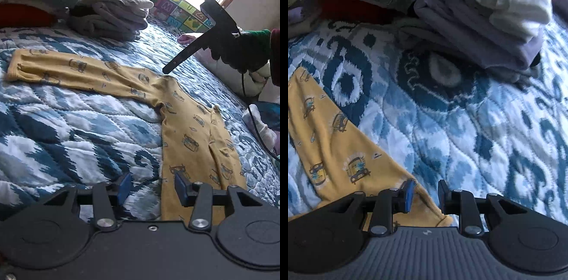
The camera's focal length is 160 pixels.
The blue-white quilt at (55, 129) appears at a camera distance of 14.5 centimetres.
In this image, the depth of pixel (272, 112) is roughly 78.8 centimetres.
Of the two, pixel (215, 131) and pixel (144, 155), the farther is pixel (215, 131).
